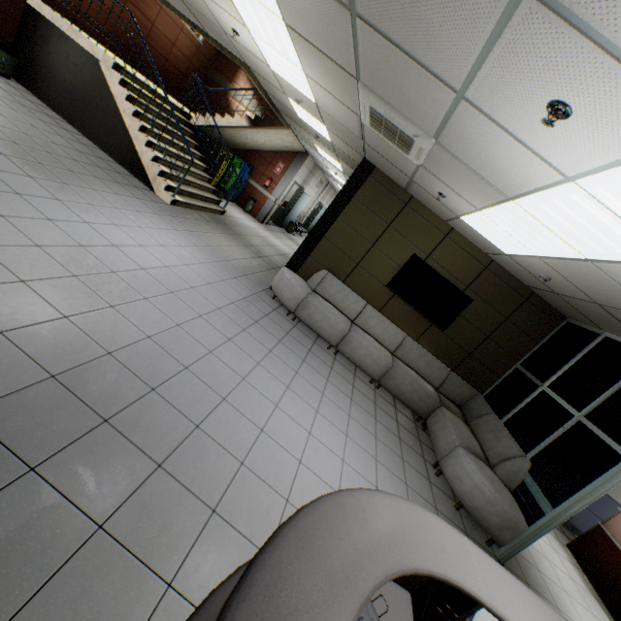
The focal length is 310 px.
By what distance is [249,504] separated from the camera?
2416mm

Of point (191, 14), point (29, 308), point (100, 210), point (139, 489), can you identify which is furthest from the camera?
point (191, 14)

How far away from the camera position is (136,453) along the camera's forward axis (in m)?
2.17

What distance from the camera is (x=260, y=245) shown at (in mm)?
9727

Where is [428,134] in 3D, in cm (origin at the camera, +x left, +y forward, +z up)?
(-121, 320, 181)

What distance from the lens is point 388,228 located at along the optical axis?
631cm

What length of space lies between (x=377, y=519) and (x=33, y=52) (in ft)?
36.4

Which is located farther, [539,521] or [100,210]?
[100,210]

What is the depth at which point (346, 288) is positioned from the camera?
21.6ft

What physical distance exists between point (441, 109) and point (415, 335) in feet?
15.6

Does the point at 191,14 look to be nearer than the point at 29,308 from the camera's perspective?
No

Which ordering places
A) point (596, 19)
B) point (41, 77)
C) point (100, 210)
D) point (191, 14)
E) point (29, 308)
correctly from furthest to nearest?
1. point (41, 77)
2. point (191, 14)
3. point (100, 210)
4. point (29, 308)
5. point (596, 19)

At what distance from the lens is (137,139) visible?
22.8 ft

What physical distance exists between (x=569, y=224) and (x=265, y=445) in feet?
11.4

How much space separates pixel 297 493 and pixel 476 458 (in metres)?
3.27

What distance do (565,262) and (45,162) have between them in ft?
24.4

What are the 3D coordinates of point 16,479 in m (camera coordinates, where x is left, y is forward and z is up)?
(1.57, 1.66, -0.91)

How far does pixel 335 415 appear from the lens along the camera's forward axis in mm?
4312

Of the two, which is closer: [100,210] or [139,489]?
[139,489]

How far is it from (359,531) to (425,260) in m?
5.82

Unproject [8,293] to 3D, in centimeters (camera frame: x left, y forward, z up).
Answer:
(248, 254, 14)

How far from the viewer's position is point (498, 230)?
14.1 feet

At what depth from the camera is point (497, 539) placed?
405 cm
